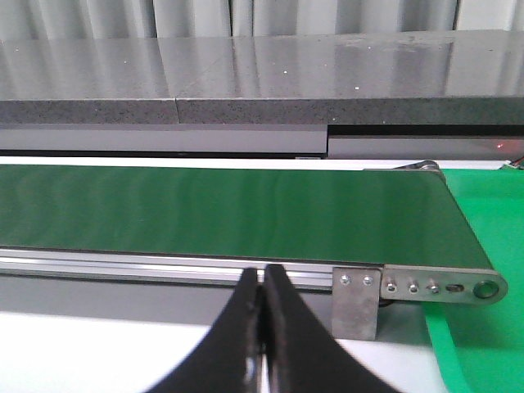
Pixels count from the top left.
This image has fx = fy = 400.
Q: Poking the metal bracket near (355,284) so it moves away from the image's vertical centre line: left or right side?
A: Left.
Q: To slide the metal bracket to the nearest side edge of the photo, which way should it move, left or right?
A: Right.
